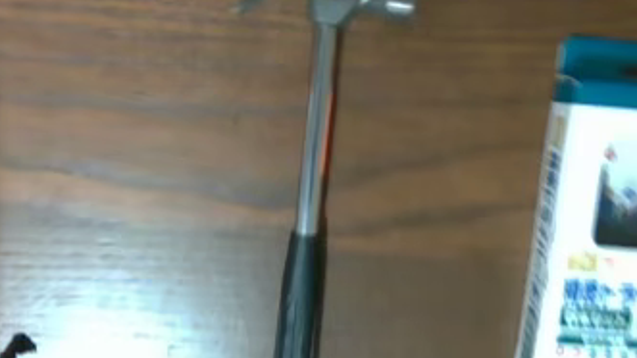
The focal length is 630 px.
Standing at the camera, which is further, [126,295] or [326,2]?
[126,295]

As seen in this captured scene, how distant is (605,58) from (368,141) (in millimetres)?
98

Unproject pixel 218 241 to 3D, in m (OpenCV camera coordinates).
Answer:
(-0.040, 0.025, 0.254)

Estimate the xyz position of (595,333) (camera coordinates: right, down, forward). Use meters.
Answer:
(0.108, 0.060, 0.239)

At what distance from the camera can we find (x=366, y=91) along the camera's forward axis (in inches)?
9.67

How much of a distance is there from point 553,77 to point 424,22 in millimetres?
56

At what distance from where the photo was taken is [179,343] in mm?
261

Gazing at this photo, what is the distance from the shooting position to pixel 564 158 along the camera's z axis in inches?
9.06

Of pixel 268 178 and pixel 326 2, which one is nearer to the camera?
pixel 326 2

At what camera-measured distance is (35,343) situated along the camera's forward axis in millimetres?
259

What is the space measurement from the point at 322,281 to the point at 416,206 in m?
0.049

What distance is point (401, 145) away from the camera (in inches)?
9.81

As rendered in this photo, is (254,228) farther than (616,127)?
Yes

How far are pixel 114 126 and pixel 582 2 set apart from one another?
18.9cm

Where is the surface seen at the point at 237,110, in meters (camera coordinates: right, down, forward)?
(-0.031, -0.027, 0.246)

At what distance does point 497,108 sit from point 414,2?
0.182 feet

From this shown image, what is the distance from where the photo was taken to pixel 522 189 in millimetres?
253

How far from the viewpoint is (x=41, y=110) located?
24.5 cm

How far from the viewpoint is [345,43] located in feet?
0.797

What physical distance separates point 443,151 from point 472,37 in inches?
1.79

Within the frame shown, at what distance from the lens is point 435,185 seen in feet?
0.826
